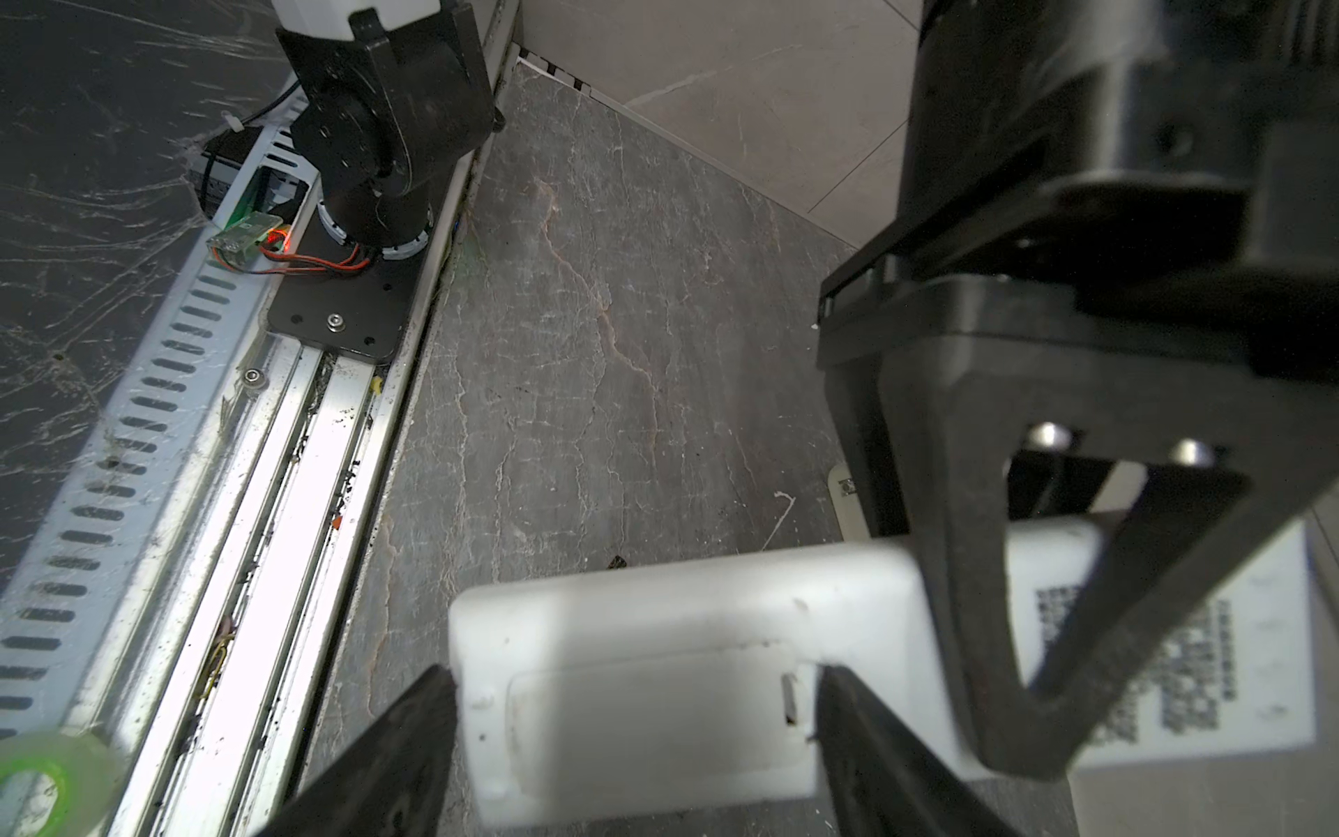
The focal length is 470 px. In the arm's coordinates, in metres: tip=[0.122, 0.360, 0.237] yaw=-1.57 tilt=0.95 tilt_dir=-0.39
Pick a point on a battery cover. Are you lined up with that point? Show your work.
Battery cover: at (653, 696)
Where the gripper would land if lowered vertically: (633, 687)
Gap right in the picture ≈ 0.004 m
Gap up in the picture ≈ -0.002 m
Picture right, in the arm's axes = (cos(yaw), sin(yaw)) = (cos(-1.57), sin(-1.57)) = (0.001, -1.000)
Picture up, in the arm's axes = (-sin(yaw), cos(yaw)) = (1.000, 0.001)
Move = gap right * picture right + gap up * picture up = 0.004 * (0.001, -1.000) + (-0.002) * (1.000, 0.001) = (-0.002, -0.004) m
Goal = tip + move = (0.122, 0.360) + (-0.002, -0.004) = (0.120, 0.356) m
Length of the move = sqrt((-0.002)^2 + (-0.004)^2) = 0.004 m
Lined up (within 0.02 m)? 0.004 < 0.02, so yes
